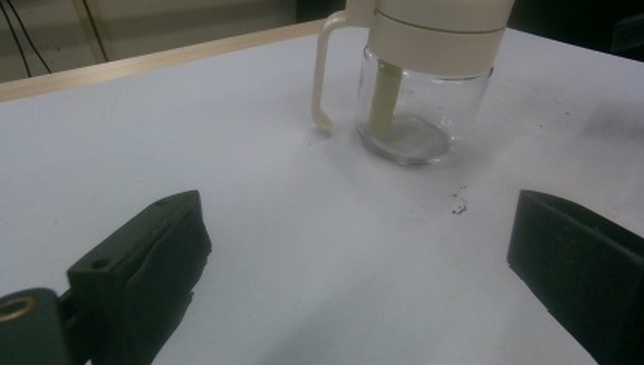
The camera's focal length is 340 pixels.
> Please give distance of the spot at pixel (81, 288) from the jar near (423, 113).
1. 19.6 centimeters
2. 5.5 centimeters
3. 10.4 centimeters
1
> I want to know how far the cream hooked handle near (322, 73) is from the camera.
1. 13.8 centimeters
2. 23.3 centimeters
2
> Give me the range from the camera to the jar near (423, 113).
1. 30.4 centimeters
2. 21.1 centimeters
2
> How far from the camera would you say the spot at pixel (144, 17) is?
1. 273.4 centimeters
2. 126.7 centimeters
2
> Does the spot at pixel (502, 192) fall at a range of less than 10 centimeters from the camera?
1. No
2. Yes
1
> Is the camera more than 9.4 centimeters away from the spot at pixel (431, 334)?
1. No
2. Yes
2
